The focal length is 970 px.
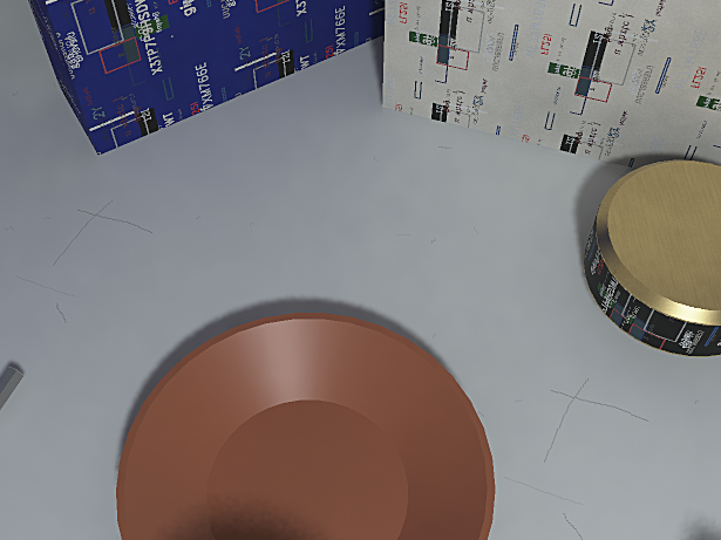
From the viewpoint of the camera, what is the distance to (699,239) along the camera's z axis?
40.7cm

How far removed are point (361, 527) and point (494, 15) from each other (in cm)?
22.4

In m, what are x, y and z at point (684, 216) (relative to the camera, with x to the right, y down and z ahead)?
(0.136, -0.023, 0.414)

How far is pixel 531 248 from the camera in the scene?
0.447m

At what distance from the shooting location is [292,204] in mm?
461

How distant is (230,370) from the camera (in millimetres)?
395

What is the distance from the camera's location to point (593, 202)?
0.462 metres

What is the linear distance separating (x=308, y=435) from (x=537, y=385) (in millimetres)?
98

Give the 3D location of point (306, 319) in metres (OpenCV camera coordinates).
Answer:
(-0.022, 0.020, 0.400)

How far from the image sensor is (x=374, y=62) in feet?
1.686

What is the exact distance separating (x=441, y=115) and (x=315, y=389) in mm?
164

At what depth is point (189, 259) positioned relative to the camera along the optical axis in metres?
0.444

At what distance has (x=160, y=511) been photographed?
36.3 cm

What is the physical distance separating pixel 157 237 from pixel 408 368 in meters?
0.140
